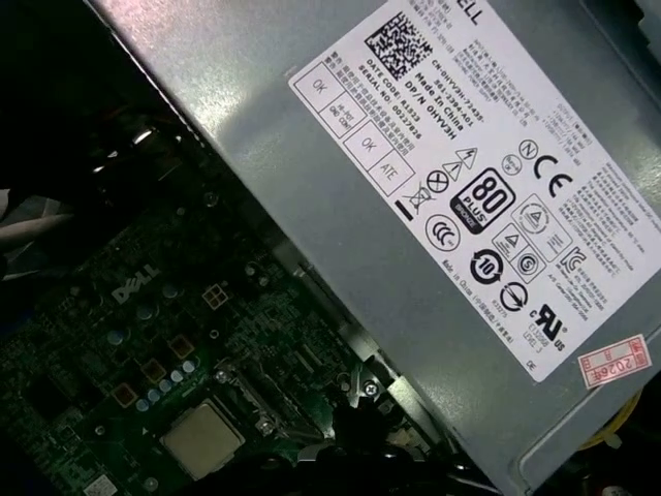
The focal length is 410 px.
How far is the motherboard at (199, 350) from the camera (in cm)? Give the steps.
Actual span ≈ 16.1 cm
Edge pixels: (44, 473), (293, 277)
Span in the image = √((293 - 44)² + (473 - 277)²) = 317 px
Depth = focal length · actual span / span in the image = 410 · 16.1 / 317 = 20.8 cm
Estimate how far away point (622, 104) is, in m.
0.084
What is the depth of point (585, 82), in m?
0.084
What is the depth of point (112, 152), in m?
0.176
